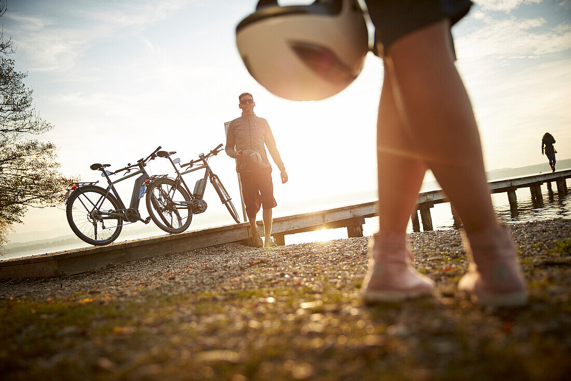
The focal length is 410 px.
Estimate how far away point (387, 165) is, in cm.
159.8
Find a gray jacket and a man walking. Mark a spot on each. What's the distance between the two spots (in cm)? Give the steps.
Gray jacket: pixel (252, 140), depth ≈ 454.2 cm
Man walking: pixel (255, 165), depth ≈ 439.0 cm
Offset across the image ≈ 29.4 cm
Depth offset = 454.2 − 439.0 = 15.2 cm
Straight-line distance = √(offset across the image² + depth offset²) = √(29.4² + 15.2²) = 33.1 cm
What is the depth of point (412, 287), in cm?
145.6
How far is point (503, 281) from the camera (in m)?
1.329
